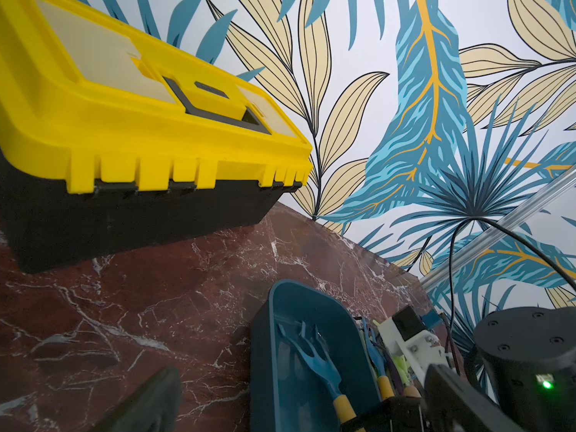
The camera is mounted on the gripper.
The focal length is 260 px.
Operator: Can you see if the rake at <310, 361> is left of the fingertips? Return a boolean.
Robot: false
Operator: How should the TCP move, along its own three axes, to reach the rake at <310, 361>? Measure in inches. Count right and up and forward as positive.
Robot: 0.5, -9.1, 7.3
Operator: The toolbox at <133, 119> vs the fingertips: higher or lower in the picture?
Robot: higher
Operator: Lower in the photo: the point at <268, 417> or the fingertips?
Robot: the point at <268, 417>
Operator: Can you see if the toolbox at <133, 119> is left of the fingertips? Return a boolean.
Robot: true
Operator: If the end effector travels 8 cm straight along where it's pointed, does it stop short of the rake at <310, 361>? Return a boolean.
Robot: true
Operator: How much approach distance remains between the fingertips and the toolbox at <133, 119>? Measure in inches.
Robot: 5.4
